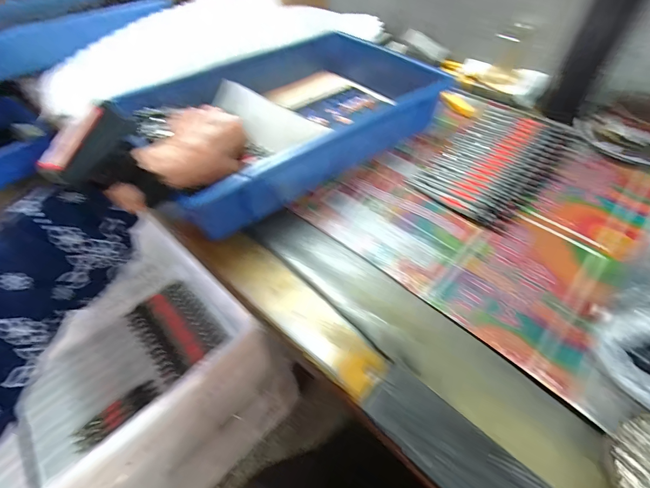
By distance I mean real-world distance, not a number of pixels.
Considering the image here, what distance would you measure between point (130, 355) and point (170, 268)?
0.586ft

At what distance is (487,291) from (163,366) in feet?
1.892

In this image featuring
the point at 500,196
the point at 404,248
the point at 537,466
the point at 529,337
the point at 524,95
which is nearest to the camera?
the point at 537,466

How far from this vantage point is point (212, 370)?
0.391 metres

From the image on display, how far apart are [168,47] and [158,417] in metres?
0.822

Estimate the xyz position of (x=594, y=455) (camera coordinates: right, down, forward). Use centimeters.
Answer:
(18.9, 14.8, 22.3)

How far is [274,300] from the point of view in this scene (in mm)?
312

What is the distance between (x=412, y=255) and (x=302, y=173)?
0.520ft

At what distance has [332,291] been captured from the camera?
12.60 inches

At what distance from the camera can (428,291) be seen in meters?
0.319

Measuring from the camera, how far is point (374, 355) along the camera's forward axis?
10.93 inches

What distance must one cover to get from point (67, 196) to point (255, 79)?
16.32 inches

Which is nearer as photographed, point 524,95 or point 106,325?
point 524,95

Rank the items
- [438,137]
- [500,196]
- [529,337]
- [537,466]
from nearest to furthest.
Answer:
[537,466]
[529,337]
[500,196]
[438,137]

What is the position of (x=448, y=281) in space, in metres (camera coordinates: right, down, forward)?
(0.127, 0.038, 0.326)

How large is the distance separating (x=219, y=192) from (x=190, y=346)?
43.3cm

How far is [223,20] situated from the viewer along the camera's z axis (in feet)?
2.748

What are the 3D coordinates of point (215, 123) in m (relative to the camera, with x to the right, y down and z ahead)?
(-0.109, -0.120, 0.316)

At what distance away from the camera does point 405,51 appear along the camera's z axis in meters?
0.628

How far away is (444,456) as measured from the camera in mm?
224

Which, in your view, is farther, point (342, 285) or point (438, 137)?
point (438, 137)

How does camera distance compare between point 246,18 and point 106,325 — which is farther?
point 246,18

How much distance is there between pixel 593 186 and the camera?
16.27 inches
